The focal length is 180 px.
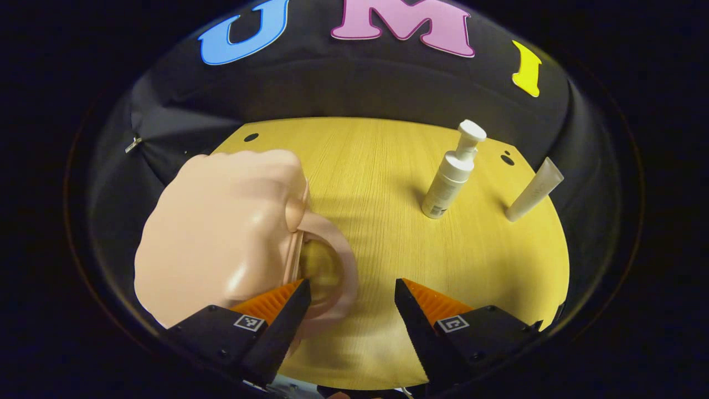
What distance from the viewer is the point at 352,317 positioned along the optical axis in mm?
201

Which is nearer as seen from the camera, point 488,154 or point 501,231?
point 501,231

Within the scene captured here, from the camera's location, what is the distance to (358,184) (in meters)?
0.329

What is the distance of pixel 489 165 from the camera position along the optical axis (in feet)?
1.212

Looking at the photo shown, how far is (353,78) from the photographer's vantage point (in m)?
0.361

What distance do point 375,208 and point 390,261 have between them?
0.340ft

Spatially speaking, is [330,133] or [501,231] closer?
[501,231]

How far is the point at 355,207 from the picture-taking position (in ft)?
0.984

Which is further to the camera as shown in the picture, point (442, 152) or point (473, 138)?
point (442, 152)

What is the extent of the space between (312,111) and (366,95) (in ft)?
0.605

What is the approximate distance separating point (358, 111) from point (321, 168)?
0.274 m

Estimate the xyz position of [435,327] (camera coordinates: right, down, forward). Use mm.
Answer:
(42, 73, 63)

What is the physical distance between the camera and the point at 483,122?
0.394 metres

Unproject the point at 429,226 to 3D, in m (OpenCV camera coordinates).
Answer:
(0.126, 0.043, 0.273)

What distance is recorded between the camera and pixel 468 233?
0.863 ft

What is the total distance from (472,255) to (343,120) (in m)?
0.517

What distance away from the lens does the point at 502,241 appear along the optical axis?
0.247m

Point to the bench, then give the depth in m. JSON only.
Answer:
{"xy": [388, 166], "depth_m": 0.360}
